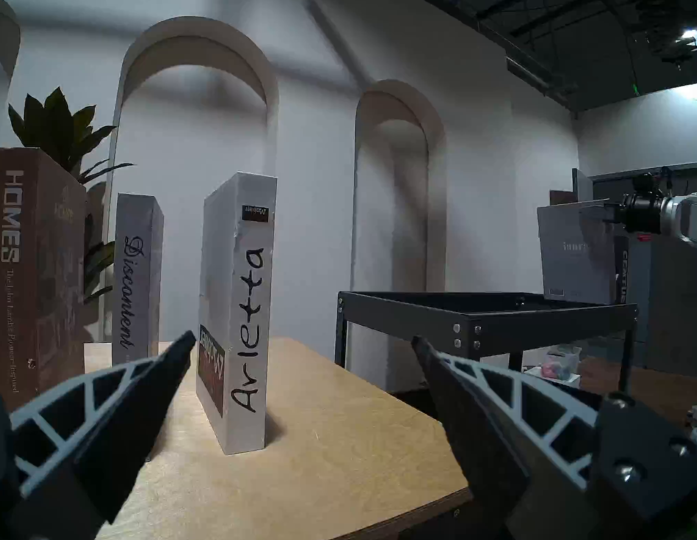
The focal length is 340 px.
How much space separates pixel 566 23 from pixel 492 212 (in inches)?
134.66

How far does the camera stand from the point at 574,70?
4041 millimetres

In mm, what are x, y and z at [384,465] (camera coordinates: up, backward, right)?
(-185, -312, 36)

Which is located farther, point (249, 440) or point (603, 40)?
point (603, 40)

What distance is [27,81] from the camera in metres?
1.059

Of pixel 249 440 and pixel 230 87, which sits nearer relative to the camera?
pixel 249 440

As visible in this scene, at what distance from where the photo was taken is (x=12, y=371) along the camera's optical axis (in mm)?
204

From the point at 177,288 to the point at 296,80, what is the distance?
4.288 ft

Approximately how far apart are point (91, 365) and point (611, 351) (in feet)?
17.049

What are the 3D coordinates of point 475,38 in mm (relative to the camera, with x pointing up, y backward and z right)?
(1932, -2629, 1107)

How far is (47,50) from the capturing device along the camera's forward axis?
1090 mm

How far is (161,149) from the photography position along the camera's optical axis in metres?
1.572

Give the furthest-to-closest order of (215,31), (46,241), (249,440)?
(215,31) → (249,440) → (46,241)

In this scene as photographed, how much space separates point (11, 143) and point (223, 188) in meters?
1.590

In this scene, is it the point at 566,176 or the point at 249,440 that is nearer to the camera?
the point at 249,440

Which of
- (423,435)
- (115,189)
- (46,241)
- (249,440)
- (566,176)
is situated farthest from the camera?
(566,176)

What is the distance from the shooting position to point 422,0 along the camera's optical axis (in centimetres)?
230.1

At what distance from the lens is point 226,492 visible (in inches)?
9.72

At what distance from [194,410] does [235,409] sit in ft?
0.392

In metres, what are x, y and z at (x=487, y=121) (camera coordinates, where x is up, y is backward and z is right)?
(1.194, -2.664, 1.141)

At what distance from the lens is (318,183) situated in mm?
1854

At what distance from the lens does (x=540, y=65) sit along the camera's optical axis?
3.341 m

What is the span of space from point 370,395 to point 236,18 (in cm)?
196.7
